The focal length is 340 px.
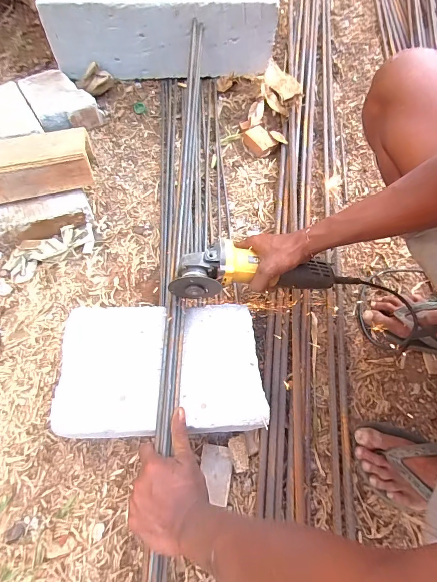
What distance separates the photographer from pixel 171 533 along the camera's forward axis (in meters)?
0.412

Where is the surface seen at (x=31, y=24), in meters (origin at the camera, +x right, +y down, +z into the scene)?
(-0.641, -0.917, 1.138)

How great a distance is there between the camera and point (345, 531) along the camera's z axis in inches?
20.37

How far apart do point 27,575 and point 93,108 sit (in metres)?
1.000

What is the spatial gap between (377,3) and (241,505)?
1791mm

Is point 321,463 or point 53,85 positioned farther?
point 53,85

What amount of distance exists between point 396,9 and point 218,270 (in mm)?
1486

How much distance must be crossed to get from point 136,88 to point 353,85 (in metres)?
0.692

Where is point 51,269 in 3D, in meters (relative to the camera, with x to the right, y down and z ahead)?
(-0.369, -0.049, 0.749)

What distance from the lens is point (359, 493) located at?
21.42 inches

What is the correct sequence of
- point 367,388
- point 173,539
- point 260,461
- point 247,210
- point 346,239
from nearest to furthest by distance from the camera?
point 173,539 → point 346,239 → point 260,461 → point 367,388 → point 247,210

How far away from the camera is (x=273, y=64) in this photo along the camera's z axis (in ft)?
3.438

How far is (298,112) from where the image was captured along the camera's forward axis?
2.904 ft

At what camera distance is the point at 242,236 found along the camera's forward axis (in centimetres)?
78.4

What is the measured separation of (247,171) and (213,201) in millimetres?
131

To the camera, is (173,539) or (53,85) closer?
(173,539)

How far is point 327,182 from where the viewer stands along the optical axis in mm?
849

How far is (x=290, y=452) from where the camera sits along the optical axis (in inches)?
21.92

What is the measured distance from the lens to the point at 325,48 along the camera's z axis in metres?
1.143

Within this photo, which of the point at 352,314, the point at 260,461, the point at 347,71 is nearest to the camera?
the point at 260,461

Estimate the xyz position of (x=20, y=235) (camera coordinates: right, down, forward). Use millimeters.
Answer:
(-436, -124, 746)

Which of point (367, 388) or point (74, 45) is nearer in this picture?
point (367, 388)

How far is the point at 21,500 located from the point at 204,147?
86.3 centimetres
